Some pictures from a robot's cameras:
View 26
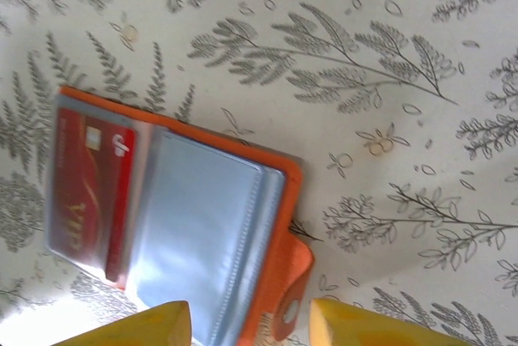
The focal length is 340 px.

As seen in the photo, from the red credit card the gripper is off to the right.
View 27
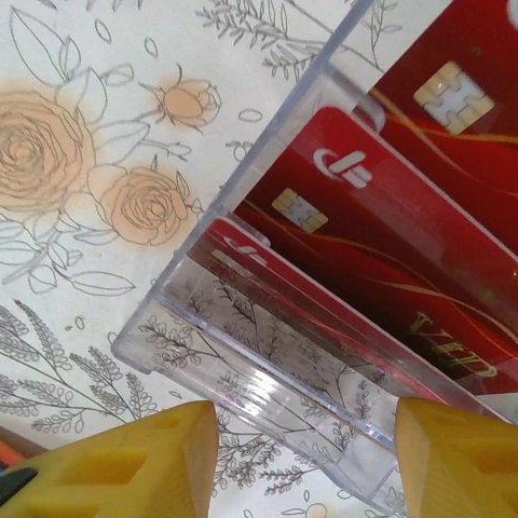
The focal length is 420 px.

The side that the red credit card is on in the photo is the right.
